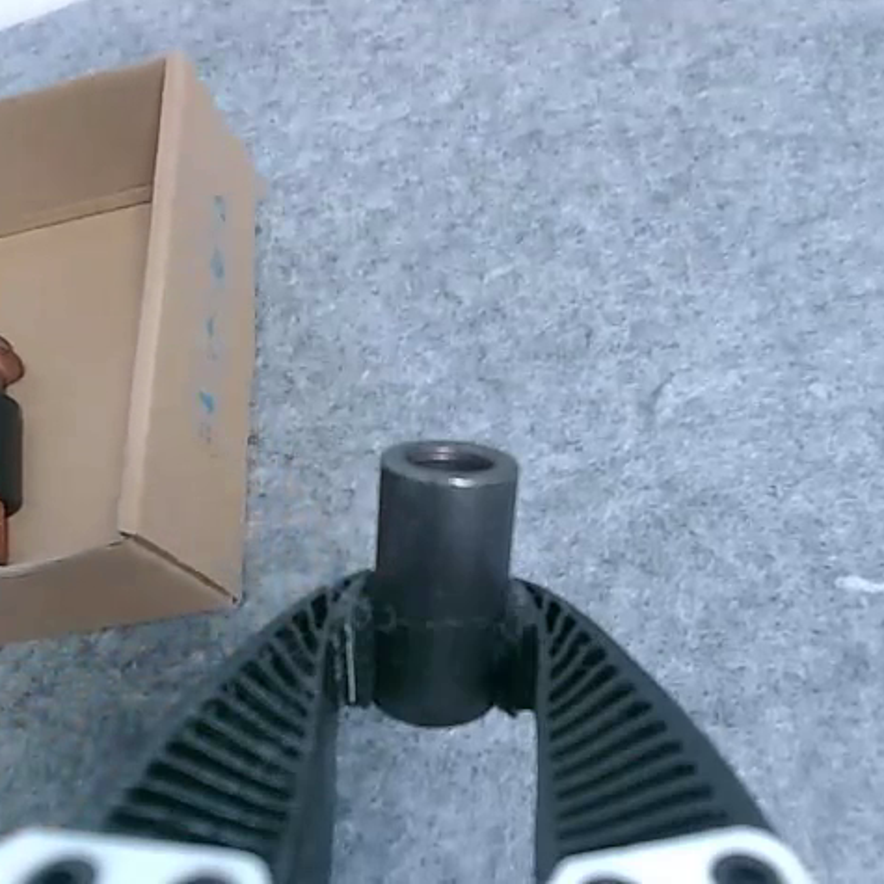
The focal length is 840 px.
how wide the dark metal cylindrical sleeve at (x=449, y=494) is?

19mm

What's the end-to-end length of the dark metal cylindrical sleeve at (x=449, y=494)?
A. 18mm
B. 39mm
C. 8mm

B. 39mm

